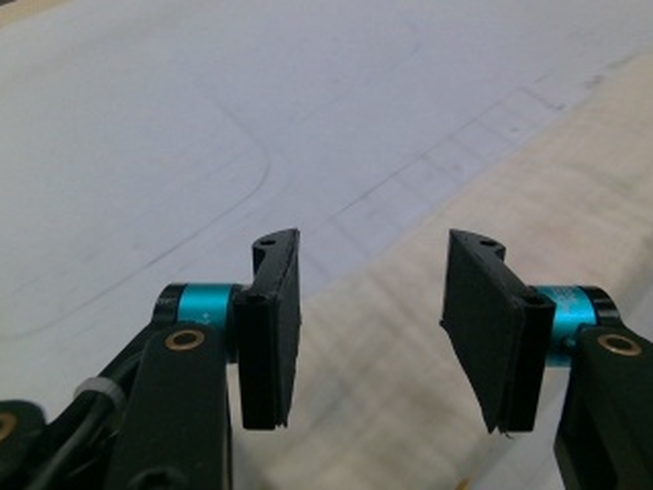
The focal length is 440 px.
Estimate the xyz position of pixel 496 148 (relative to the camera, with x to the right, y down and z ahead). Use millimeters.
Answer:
(85, -48, 219)

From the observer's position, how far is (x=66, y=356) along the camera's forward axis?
0.539 ft

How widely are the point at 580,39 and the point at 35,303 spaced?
0.325m

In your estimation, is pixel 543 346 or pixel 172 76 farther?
pixel 172 76

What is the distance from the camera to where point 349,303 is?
0.572ft

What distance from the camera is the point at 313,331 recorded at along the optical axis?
16.8cm

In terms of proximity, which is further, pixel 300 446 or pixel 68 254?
pixel 68 254

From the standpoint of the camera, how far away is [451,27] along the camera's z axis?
278 millimetres

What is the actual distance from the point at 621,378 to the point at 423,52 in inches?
9.64

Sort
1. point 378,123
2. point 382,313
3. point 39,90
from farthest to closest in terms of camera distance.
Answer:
point 39,90, point 378,123, point 382,313

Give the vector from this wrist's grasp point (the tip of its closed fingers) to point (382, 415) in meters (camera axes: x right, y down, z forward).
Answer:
(0.009, 0.051, 0.038)

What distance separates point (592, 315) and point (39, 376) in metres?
0.176

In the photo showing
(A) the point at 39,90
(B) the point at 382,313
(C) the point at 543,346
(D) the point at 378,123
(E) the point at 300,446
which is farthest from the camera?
(A) the point at 39,90

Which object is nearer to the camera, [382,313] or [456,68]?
[382,313]

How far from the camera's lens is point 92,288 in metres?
0.180

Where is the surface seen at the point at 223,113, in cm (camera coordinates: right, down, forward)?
(-5.5, -7.1, 23.8)

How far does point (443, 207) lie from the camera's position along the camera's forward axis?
0.652 feet

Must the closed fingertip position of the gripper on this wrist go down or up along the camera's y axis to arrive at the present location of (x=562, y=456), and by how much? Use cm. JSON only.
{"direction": "down", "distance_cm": 2.7}

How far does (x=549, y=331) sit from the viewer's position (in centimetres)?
7.1

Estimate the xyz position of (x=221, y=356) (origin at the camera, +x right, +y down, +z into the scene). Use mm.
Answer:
(-15, 16, 65)

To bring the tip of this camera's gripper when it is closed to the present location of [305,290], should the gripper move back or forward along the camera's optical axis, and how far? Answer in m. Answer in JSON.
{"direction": "forward", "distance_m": 0.064}

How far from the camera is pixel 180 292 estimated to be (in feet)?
0.263

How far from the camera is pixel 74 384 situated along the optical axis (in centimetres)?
15.9

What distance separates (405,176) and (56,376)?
0.541ft

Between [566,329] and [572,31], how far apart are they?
0.272m

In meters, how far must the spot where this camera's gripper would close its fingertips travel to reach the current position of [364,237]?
0.079

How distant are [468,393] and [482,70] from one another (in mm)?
187
